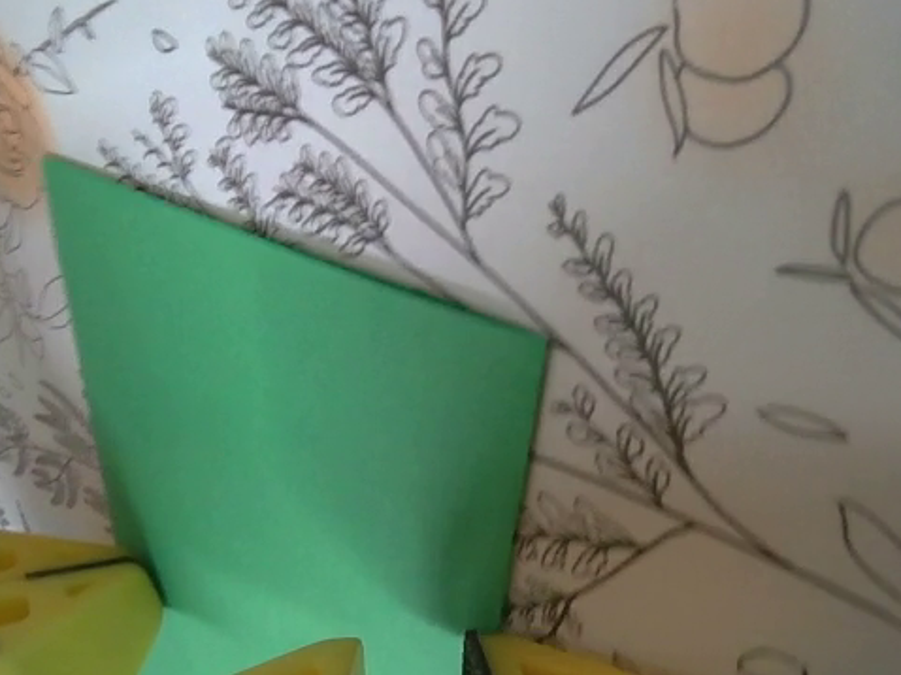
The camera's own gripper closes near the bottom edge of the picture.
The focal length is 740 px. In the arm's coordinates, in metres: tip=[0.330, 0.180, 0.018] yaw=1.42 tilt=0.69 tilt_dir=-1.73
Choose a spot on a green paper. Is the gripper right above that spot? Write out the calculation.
Green paper: pixel (315, 427)
Spot straight below the gripper: (451, 638)
Offset right in the image ≈ -0.023 m
Offset up in the image ≈ 0.025 m
Image right, in the arm's axes = (cos(yaw), sin(yaw)) = (cos(1.42), sin(1.42)) = (0.150, 0.989)
Image up, in the arm's axes = (-sin(yaw), cos(yaw)) = (-0.989, 0.150)
Move = offset right · image right + offset up · image up = -0.023 · (0.150, 0.989) + 0.025 · (-0.989, 0.150) = (-0.028, -0.019) m
New position = tip + move = (0.330, 0.180) + (-0.028, -0.019) = (0.302, 0.161) m
Distance to move = √((-0.028)² + (-0.019)²) = 0.034 m
Lined up (within 0.02 m)? 0.034 ≥ 0.02, so no
